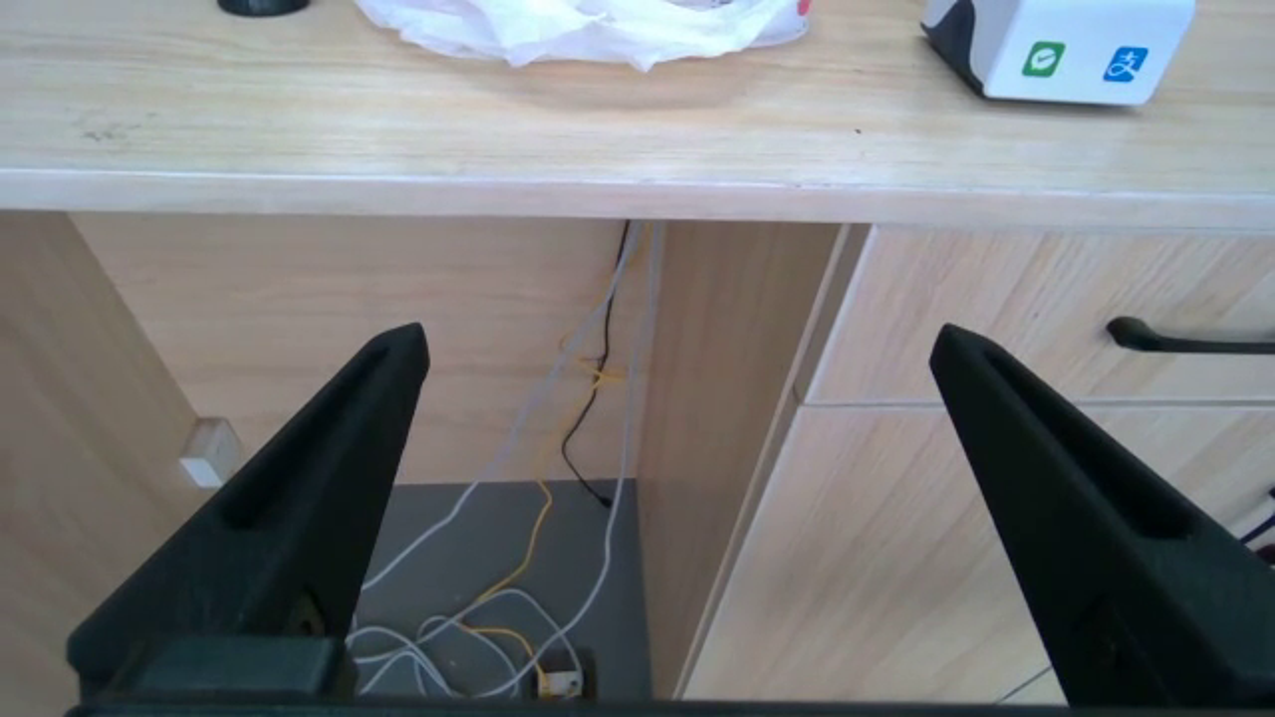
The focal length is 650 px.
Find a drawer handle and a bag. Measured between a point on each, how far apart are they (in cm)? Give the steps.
Drawer handle: at (1130, 331), depth ≈ 35.9 cm
Bag: at (640, 32), depth ≈ 30.8 cm
Difference across the image ≈ 30.9 cm
Depth difference = 35.9 − 30.8 = 5.1 cm
Total distance = √(difference across the image² + depth difference²) = √(30.9² + 5.1²) = 31.3 cm
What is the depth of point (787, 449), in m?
0.417
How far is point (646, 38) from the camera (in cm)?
30.9
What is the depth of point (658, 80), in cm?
33.8
